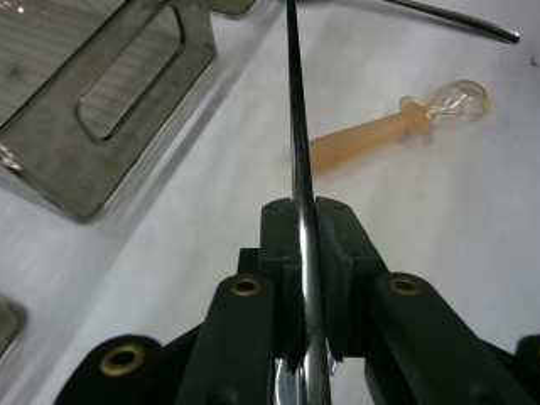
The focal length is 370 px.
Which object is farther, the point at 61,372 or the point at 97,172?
the point at 97,172

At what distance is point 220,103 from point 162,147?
0.153ft

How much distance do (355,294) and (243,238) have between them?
119mm

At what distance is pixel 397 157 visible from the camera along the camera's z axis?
20.8 centimetres

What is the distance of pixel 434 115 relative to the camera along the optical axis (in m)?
0.22

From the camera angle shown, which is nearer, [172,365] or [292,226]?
[172,365]

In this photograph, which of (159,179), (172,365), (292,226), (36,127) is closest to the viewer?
(172,365)

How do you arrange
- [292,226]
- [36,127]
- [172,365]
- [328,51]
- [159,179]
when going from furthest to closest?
[328,51]
[159,179]
[36,127]
[292,226]
[172,365]

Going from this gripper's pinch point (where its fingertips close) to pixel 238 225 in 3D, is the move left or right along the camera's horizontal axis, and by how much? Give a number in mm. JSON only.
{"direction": "left", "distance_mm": 27}

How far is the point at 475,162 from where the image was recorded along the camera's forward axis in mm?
202

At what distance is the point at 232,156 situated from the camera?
0.22m

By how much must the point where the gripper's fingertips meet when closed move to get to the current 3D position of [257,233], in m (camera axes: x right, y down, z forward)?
(-0.017, 0.009, 0.079)

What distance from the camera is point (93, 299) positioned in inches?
7.13

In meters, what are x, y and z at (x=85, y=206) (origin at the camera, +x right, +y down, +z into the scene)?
(-0.097, 0.002, 0.192)

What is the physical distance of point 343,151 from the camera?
0.20 meters

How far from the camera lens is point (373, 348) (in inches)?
2.74

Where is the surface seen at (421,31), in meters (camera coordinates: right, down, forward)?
(0.106, -0.120, 0.255)

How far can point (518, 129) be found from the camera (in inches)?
8.30

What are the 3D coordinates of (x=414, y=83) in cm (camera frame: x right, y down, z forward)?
(9.2, -7.6, 23.3)

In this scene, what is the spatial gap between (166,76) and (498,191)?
0.19 metres

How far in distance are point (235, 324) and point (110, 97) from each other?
22.4 cm

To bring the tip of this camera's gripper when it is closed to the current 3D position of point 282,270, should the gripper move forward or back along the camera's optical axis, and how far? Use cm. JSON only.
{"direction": "back", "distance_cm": 3.6}

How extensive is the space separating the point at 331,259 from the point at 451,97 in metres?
0.18

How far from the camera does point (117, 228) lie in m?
0.20

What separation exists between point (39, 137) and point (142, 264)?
7.5 centimetres

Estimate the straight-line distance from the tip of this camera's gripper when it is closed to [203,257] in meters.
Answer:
0.09

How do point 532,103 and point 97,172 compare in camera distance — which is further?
point 532,103
